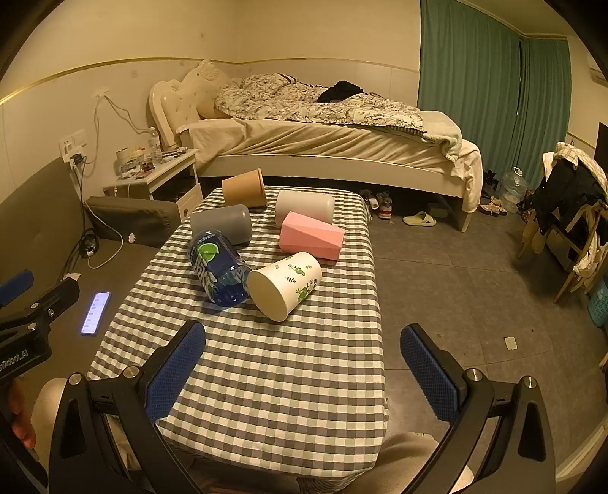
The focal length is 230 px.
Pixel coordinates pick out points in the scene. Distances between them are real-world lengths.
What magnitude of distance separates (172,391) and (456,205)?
1.85m

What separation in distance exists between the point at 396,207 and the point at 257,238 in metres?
1.39

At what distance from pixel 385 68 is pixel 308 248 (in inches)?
107.26

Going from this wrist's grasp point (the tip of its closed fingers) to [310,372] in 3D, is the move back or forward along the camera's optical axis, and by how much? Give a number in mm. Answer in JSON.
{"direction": "forward", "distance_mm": 112}

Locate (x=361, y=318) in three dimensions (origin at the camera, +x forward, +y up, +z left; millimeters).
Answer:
(298, -84, -77)

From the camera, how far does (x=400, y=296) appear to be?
981 mm

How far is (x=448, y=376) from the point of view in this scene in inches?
2.51

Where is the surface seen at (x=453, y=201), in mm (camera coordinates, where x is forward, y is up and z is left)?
(1469, 403, -1129)

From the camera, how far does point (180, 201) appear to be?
3.893ft

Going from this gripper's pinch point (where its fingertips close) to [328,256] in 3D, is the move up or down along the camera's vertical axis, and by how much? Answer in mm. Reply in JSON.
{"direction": "up", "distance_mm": 35}

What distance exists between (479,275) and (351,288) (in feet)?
3.88

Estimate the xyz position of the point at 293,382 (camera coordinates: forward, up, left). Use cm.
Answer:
(23.3, -14.0, 1.1)

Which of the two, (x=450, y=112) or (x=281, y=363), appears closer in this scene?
(x=281, y=363)

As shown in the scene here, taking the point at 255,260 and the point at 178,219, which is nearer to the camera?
the point at 255,260

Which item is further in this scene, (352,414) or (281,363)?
(281,363)

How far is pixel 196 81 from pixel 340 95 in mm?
1171

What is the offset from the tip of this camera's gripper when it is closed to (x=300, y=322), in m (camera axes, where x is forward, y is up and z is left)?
(0.166, -0.051, 0.005)

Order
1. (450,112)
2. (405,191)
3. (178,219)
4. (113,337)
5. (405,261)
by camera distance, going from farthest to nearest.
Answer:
1. (450,112)
2. (405,191)
3. (405,261)
4. (178,219)
5. (113,337)

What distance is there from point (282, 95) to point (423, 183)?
1.29 meters

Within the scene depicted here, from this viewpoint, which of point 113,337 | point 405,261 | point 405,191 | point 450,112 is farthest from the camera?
point 450,112

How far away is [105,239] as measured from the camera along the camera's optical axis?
0.77 m

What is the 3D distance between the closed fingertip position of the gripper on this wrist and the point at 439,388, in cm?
8.1

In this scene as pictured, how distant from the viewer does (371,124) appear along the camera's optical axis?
1.10 metres

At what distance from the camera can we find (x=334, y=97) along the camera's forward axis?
149.9cm

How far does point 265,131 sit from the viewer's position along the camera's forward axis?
3.946 feet

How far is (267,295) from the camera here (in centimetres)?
27.6

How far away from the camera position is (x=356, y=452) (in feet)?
0.55
